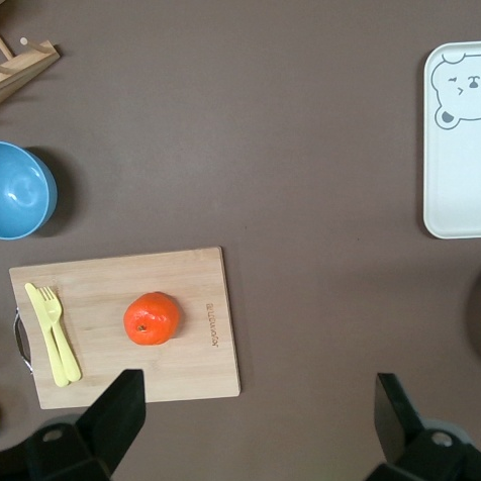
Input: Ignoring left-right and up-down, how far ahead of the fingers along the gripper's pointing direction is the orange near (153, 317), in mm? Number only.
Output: 371
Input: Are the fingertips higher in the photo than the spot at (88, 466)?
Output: yes
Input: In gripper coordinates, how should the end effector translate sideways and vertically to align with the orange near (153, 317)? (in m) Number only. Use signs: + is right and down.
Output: (-0.173, 0.069)
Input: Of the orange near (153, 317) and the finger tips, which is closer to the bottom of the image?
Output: the finger tips
